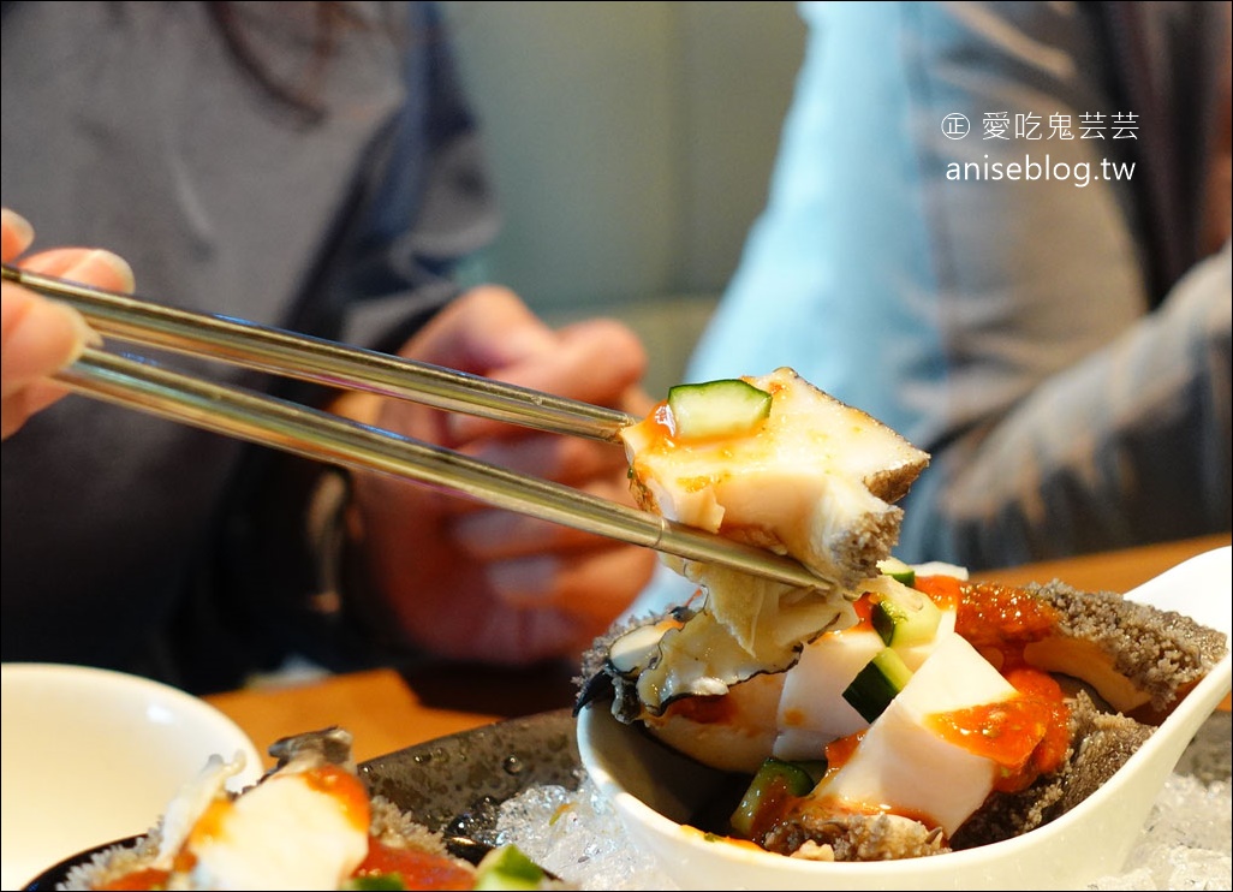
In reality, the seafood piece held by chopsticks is 50 mm wide.
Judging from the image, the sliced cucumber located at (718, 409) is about 18 mm long.
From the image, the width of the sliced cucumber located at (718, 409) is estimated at 10 mm.
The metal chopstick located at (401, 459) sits 276 mm from the camera.
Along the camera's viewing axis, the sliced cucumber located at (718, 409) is 314 mm out.
